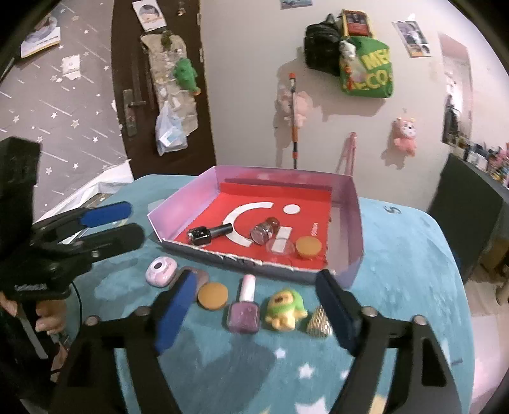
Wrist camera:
Question: If I want a cropped picture showing the black nail polish bottle seen at x=207, y=234 without the orange disc, should I cut from the left or right side?
[1] right [2] left
Answer: [1]

Question: If you trim the photo inward from its left edge, which gets cut off first, the black nail polish bottle seen at x=207, y=234 or the orange disc?
[1] the orange disc [2] the black nail polish bottle
Answer: [2]

